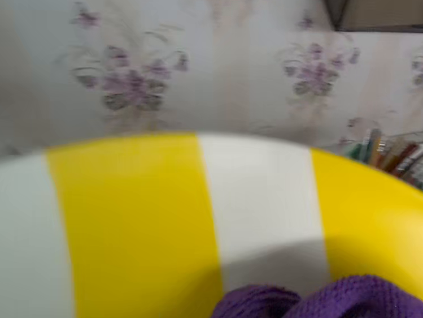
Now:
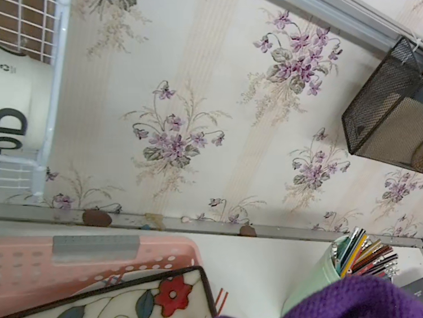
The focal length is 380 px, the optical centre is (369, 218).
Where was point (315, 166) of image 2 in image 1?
[314, 66]
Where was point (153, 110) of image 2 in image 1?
[85, 47]
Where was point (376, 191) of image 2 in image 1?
[404, 78]
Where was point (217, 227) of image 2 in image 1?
hidden
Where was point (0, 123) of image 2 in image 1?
out of view
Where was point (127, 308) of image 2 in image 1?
hidden
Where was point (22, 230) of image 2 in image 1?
hidden
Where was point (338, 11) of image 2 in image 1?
out of view
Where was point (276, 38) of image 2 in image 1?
out of view
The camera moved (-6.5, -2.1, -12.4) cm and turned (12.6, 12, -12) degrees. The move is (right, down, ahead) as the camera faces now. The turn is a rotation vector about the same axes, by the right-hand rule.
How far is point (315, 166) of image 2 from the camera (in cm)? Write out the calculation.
Same point in image 1: (314, 66)
Lens distortion: small, but non-square pixels can throw off triangulation
Estimated depth ≈ 67.4 cm
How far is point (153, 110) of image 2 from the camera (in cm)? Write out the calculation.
Same point in image 1: (85, 47)
Lens distortion: small, but non-square pixels can throw off triangulation
Estimated depth ≈ 48.1 cm
